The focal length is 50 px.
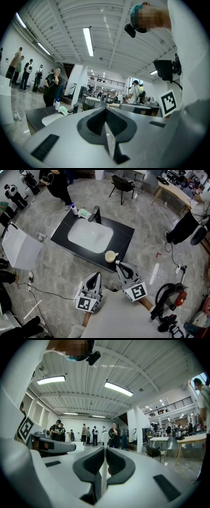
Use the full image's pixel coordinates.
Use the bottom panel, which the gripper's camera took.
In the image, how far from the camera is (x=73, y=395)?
1.836 m

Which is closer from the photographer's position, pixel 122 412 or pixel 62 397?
pixel 62 397

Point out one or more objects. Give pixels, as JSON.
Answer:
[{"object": "toothbrush", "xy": [104, 470]}]

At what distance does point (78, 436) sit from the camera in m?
4.245

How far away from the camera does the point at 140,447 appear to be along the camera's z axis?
210.8cm

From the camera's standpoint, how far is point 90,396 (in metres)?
2.107

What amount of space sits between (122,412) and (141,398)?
5.286 ft

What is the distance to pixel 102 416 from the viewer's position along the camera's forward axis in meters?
4.264

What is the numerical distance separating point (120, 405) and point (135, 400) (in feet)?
2.955

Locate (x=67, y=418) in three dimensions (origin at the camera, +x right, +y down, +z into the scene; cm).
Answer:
(-366.3, -49.4, 415.8)

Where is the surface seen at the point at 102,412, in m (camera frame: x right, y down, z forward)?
(-0.220, -0.904, 4.014)

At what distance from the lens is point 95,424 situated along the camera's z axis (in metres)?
4.746

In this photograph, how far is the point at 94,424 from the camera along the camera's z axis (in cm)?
471.9

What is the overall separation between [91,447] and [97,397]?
137.44 inches

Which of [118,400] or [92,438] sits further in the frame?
[92,438]

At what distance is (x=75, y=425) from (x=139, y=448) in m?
5.256

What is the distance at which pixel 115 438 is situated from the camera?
5.718 ft

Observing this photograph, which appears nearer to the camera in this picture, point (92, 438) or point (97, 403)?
point (97, 403)
